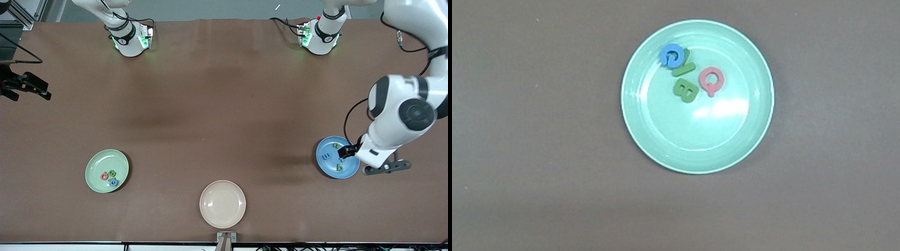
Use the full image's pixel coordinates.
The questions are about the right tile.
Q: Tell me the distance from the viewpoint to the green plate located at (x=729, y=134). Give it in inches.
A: Its depth is about 23.6 in.
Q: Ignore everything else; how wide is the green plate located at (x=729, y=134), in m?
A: Best guess: 0.198 m.
